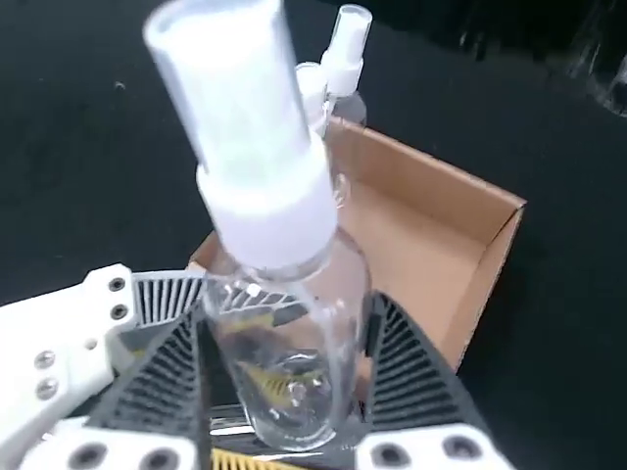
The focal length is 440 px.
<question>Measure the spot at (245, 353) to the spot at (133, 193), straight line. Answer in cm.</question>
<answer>distance from the spot at (245, 353) to the spot at (133, 193) is roughly 25.5 centimeters</answer>
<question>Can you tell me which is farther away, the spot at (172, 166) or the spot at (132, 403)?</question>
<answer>In this photo, of the spot at (172, 166) and the spot at (132, 403), the more distant one is the spot at (172, 166).</answer>
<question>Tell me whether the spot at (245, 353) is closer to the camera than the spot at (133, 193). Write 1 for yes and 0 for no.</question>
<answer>1</answer>
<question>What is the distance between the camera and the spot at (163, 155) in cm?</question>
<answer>The camera depth at the spot at (163, 155) is 35.0 centimeters.</answer>
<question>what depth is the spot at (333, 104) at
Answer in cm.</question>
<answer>The range from the camera to the spot at (333, 104) is 25.2 centimeters.</answer>
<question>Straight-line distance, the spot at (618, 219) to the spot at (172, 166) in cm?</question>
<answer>The direct distance between the spot at (618, 219) and the spot at (172, 166) works out to 33.3 centimeters.</answer>
